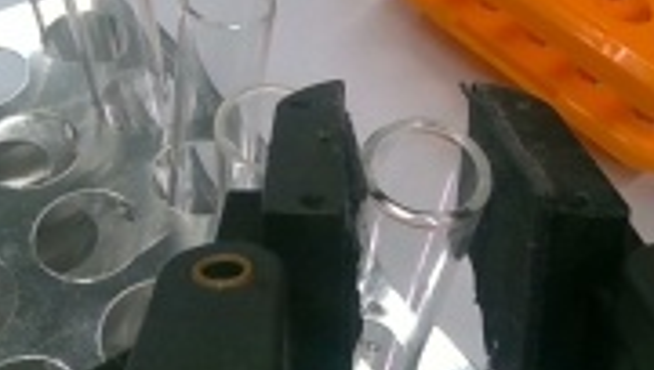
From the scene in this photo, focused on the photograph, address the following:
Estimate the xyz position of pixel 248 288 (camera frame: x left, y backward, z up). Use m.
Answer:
(0.007, -0.072, -0.009)

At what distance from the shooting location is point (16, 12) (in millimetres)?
169

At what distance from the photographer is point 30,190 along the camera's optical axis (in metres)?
0.142

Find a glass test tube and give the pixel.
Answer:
(423, 201)

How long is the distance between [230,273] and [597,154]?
21.0 centimetres

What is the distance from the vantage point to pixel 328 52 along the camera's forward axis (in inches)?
10.98

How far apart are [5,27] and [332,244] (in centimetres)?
11.8

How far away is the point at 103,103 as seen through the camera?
6.16 inches

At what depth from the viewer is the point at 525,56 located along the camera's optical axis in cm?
25.7

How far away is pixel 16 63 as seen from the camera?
0.161 metres

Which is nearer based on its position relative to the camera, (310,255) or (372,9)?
(310,255)

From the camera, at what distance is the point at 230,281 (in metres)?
0.073

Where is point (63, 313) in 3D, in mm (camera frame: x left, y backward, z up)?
(42, -128, -21)

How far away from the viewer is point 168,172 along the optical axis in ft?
0.477

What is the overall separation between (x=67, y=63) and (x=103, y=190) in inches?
1.36

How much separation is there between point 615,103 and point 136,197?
0.532ft

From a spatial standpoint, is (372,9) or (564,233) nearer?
(564,233)
